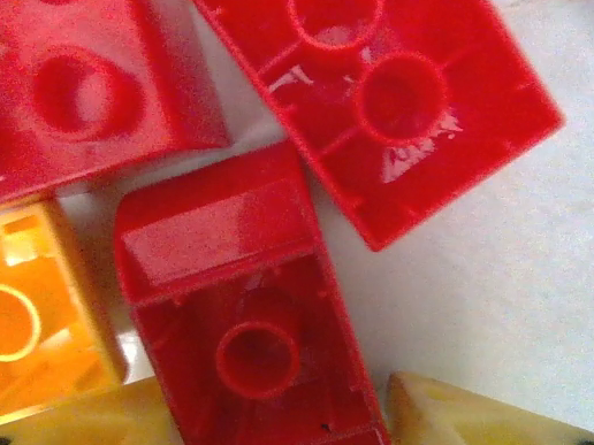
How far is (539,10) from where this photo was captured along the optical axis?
0.268 feet

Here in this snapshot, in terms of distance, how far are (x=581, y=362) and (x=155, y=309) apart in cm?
8.6

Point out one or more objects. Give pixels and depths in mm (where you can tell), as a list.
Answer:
- orange brick (2, 323): 74 mm
- smooth white desk (566, 278): 90 mm
- red sloped brick (250, 336)

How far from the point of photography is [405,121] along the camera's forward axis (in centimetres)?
6.3

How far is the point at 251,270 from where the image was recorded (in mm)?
63

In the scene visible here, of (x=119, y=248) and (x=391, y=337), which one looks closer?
(x=119, y=248)

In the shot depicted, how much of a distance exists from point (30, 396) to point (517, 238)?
9.4cm

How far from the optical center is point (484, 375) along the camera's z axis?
94 mm

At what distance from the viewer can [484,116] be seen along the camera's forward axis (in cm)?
6.5

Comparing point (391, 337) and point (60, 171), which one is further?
point (391, 337)

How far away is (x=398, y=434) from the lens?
79mm

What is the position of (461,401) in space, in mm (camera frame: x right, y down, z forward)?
(28, 31, 77)

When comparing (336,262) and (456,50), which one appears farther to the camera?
(336,262)

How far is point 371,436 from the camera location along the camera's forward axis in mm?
74

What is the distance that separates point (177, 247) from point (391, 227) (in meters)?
0.031

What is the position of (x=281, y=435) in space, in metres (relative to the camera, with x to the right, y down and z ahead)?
(-0.003, 0.034, 0.071)

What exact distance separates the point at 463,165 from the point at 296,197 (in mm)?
24

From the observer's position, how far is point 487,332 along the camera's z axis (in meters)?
0.092
